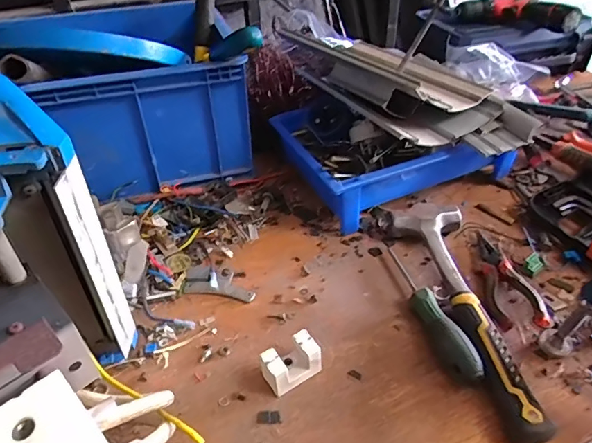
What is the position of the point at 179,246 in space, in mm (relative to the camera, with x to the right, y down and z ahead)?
(-149, 32, 576)

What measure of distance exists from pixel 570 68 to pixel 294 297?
78.0cm

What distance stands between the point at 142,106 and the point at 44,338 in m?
0.385

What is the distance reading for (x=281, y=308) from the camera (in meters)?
0.508

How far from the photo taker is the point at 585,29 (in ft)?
2.847

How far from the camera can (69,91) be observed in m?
0.541

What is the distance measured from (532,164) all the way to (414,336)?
363mm

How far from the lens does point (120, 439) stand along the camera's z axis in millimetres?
404

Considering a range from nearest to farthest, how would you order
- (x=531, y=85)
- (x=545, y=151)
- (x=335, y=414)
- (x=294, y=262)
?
(x=335, y=414) < (x=294, y=262) < (x=545, y=151) < (x=531, y=85)

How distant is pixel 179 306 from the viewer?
513mm

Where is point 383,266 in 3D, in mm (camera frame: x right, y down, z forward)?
(107, 56, 553)

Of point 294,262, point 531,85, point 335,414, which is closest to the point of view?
point 335,414

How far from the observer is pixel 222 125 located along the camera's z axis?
627 millimetres

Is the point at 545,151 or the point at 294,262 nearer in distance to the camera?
the point at 294,262

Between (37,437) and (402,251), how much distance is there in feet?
1.418

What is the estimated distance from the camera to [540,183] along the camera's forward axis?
2.159 feet

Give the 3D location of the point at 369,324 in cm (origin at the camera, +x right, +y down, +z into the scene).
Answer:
(8.0, 11.3, 49.2)

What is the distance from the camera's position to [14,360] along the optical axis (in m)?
0.257

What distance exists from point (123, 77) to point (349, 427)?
46.2 cm

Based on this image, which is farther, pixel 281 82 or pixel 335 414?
pixel 281 82

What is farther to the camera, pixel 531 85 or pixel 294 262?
pixel 531 85

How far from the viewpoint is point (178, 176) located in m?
0.662

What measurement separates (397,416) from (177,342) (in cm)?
23.2
